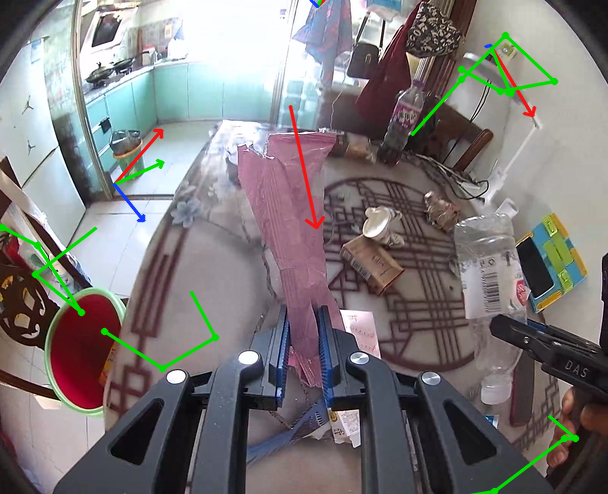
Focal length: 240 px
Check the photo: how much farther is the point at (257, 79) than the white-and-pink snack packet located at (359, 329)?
approximately 65.9 in

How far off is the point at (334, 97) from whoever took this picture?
approximately 37.3 in

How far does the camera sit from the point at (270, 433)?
approximately 7.4 in

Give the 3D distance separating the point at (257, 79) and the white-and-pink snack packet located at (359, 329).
approximately 99.5 in

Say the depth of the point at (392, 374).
approximately 2.6 in

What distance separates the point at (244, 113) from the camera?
approximately 87.8 in

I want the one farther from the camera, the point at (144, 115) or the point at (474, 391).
the point at (144, 115)

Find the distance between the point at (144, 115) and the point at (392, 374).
approximately 111.0 in

